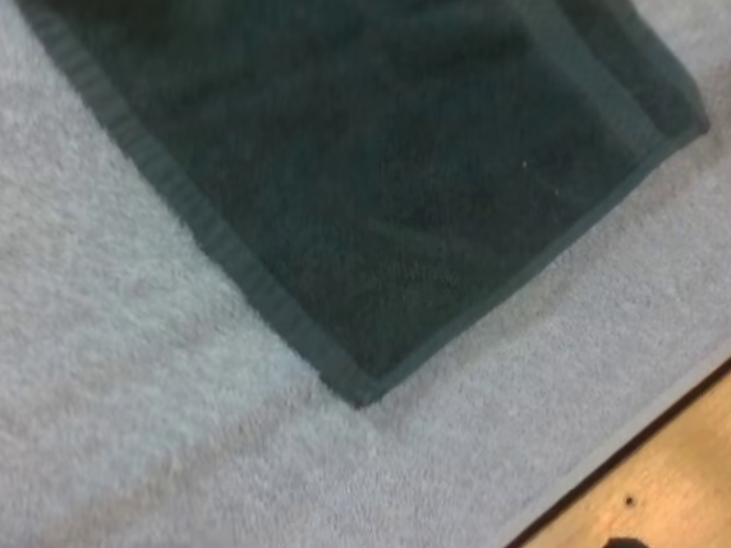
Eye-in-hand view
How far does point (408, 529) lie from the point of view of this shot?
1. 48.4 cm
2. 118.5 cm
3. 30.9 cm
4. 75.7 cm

3.

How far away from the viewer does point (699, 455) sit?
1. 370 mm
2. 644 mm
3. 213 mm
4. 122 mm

1.

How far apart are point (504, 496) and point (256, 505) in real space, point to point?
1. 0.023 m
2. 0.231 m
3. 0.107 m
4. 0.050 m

3.

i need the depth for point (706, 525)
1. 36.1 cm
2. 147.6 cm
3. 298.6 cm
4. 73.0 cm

1.

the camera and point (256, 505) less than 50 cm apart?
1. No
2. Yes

2.

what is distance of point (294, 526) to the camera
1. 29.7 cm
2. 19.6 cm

1.

